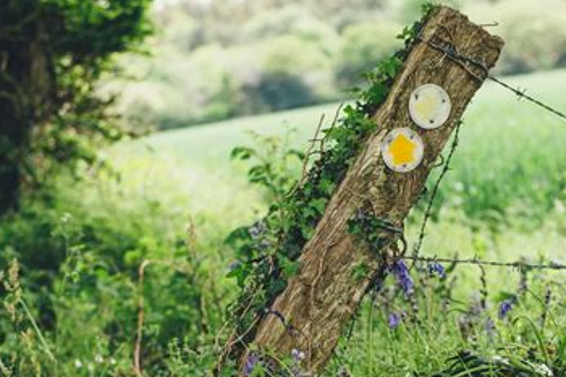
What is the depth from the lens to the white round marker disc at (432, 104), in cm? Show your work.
Opposite edges: (429, 83), (429, 130)
Actual span across the line of sight ~ 15.7 cm
Span in the image = 130 - 83 = 47 px
Focal length ~ 990 px
Depth = focal length * actual span / span in the image = 990 * 15.7 / 47 = 330.7 cm
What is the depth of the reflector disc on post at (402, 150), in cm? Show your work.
Opposite edges: (402, 127), (403, 173)
Actual span across the line of sight ~ 15.4 cm
Span in the image = sqrt((403 - 402)**2 + (173 - 127)**2) = 46 px
Depth = focal length * actual span / span in the image = 990 * 15.4 / 46 = 331.4 cm
